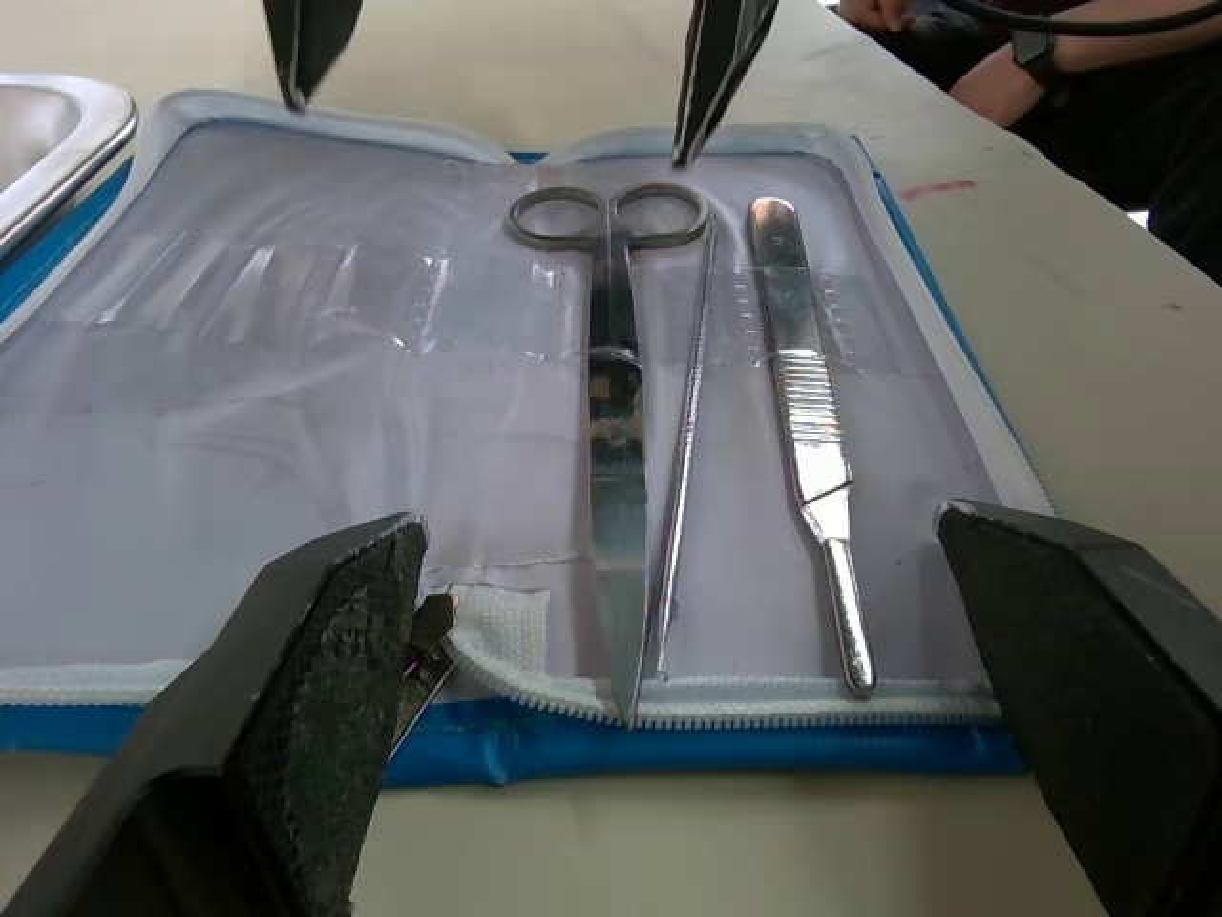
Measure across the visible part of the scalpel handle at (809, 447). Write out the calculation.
Physical size: about 1.0 cm
Endpoints: (785, 453), (843, 441)
Apparent size = sqrt((843 - 785)^2 + (453 - 441)^2) = 59 px
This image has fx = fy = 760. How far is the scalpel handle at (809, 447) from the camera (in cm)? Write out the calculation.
Depth = focal length * physical size / apparent size = 760 * 1.0 / 59 = 12.9 cm
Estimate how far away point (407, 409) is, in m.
0.132
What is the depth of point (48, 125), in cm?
21.5
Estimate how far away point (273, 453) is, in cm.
12.4
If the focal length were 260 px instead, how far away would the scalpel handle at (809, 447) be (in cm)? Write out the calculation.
Depth = focal length * physical size / apparent size = 260 * 1.0 / 59 = 4.4 cm
